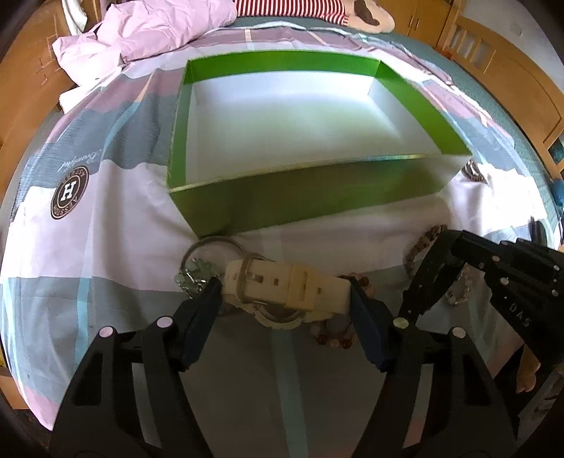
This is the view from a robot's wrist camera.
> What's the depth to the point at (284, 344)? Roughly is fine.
Approximately 14 centimetres.
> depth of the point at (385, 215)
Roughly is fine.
Approximately 19 centimetres.
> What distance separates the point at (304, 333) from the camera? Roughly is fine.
Approximately 14 centimetres.
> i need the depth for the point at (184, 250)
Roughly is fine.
Approximately 16 centimetres.
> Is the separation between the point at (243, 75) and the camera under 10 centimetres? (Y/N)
N.
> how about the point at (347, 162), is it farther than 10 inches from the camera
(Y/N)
N.
